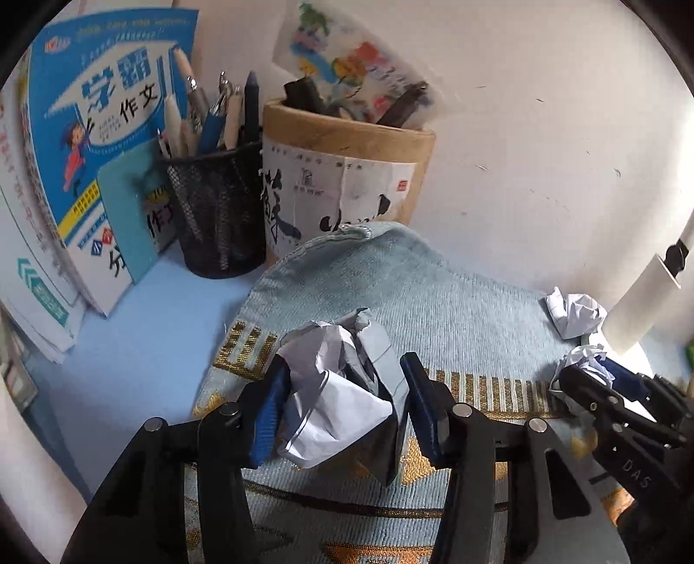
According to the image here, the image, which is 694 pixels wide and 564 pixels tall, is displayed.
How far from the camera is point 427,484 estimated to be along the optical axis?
0.345ft

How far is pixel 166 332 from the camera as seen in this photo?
0.487 ft

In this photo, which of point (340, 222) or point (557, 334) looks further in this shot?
point (557, 334)

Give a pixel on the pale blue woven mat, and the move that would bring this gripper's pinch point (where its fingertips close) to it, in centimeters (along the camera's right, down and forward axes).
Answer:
(456, 295), offset (9.0, -3.0, 7.1)

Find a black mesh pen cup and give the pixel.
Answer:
[216, 213]

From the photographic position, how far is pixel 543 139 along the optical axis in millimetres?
134

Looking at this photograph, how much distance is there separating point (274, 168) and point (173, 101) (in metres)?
0.076

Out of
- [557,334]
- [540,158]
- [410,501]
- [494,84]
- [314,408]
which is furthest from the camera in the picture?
[557,334]

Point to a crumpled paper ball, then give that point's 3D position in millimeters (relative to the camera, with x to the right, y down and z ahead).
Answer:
[334,398], at (-3, 33, 76)

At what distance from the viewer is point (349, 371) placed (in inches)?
3.35

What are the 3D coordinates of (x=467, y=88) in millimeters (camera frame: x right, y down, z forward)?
(85, -138, 129)

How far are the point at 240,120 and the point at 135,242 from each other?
0.406ft

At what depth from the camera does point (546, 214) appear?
0.171 m

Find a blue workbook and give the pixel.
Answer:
(103, 129)

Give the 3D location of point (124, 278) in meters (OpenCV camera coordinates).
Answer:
(-0.174, -0.009, 0.158)

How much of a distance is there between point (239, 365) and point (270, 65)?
0.205 metres

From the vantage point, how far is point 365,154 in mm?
105

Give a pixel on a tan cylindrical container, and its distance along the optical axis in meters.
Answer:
(342, 173), 0.111 meters

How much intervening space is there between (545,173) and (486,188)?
0.183 ft

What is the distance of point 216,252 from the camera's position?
0.182 m

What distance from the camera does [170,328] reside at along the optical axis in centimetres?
15.1

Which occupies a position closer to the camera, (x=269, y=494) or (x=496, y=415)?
(x=269, y=494)
